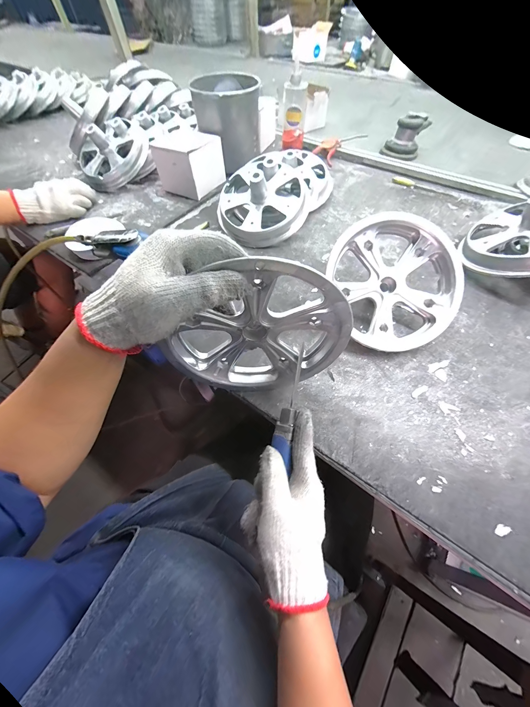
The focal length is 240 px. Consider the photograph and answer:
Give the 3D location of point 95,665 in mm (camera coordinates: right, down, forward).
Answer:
(-115, 211, 164)

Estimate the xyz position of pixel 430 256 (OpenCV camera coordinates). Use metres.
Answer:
(0.272, -0.159, 0.396)

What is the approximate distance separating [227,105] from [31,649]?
925 millimetres

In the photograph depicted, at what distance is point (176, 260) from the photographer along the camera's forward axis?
0.197 metres

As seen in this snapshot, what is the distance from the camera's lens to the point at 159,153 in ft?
1.966

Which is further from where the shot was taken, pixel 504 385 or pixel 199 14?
pixel 199 14

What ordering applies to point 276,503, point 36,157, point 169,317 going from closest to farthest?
point 169,317, point 276,503, point 36,157

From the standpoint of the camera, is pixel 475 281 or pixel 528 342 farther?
pixel 475 281

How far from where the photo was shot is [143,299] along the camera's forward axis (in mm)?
188

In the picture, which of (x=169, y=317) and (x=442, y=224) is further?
(x=442, y=224)

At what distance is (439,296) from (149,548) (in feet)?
1.742

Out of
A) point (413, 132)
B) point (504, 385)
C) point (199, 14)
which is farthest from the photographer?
point (199, 14)

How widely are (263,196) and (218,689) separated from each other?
69.5cm

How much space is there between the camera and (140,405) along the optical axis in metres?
1.026

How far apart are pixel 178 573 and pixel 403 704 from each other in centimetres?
81.2

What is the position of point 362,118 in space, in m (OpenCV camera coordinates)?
(0.375, -0.908, 0.932)

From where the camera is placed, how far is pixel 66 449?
0.257 metres

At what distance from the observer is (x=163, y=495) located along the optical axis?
0.402 m

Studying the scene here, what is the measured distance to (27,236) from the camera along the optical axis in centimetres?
62.0

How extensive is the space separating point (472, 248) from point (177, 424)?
3.691ft

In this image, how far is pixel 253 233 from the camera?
52.7 cm

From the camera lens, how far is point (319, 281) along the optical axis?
21.8 centimetres

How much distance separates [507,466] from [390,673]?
27.96 inches
